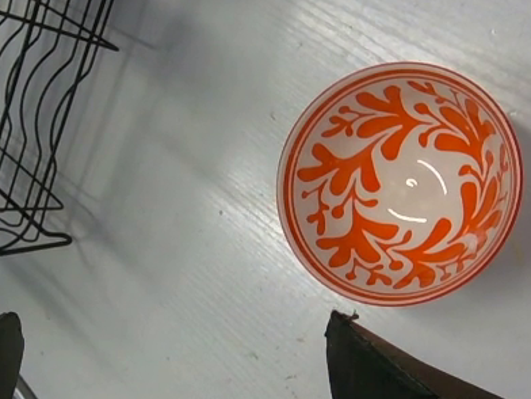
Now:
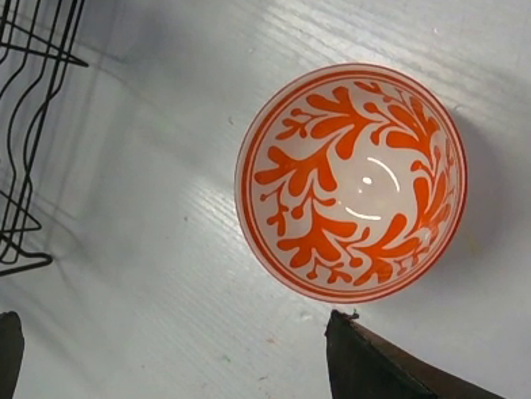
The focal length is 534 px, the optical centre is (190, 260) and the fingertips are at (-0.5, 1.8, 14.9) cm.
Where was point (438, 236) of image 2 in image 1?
[486, 243]
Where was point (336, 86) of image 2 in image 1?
[388, 84]
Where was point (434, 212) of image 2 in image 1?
[481, 218]
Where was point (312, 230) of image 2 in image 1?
[352, 230]
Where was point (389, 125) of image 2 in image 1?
[439, 127]
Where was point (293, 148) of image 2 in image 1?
[338, 146]
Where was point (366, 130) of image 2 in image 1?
[414, 132]
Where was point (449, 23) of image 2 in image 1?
[507, 25]
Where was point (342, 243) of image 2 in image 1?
[382, 245]
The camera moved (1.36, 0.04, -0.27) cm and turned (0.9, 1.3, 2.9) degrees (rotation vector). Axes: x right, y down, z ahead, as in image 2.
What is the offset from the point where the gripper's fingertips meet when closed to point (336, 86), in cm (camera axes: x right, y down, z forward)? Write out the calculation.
In image 1: (388, 84)
Lens distortion: small
With the camera's turn undone = (388, 84) rotated by (-0.9, -1.3, -2.9) degrees = (365, 85)
Parallax in x = 365 - 336 = 29 px
Pixels from centre = 365 - 190 = 175 px
Depth = (focal length × move right - pixels from centre × move ahead) / parallax = (534 × 1.36 - 175 × (-0.27)) / 29 = (726.24 - (-47.25)) / 29 = 773.49 / 29 = 26.7 cm
Right of the camera = (x - centre x) × depth / focal length = (336 - 190) × 26.7 / 534 = 7.3 cm
Down from the camera = (y - centre y) × depth / focal length = (86 - 260) × 26.7 / 534 = -8.7 cm
From the fingertips = (right, down, depth) - fingertips = (7.3, -8.7, 26.7) - (-0.5, 1.8, 14.9) = (7.8, -10.5, 11.8) cm
Between the fingers? no
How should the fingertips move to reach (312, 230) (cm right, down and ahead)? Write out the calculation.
In image 1: (352, 230)
Lens distortion: small
With the camera's turn undone = (352, 230) rotated by (-0.9, -1.3, -2.9) degrees = (337, 231)
Parallax in x = 337 - 312 = 25 px
Pixels from centre = 337 - 190 = 147 px
Depth = (focal length × move right - pixels from centre × move ahead) / parallax = (534 × 1.36 - 147 × (-0.27)) / 25 = (726.24 - (-39.69)) / 25 = 765.93 / 25 = 30.6 cm
Right of the camera = (x - centre x) × depth / focal length = (312 - 190) × 30.6 / 534 = 7.0 cm
Down from the camera = (y - centre y) × depth / focal length = (230 - 260) × 30.6 / 534 = -1.7 cm
From the fingertips = (right, down, depth) - fingertips = (7.0, -1.7, 30.6) - (-0.5, 1.8, 14.9) = (7.5, -3.5, 15.7) cm
Between the fingers? no
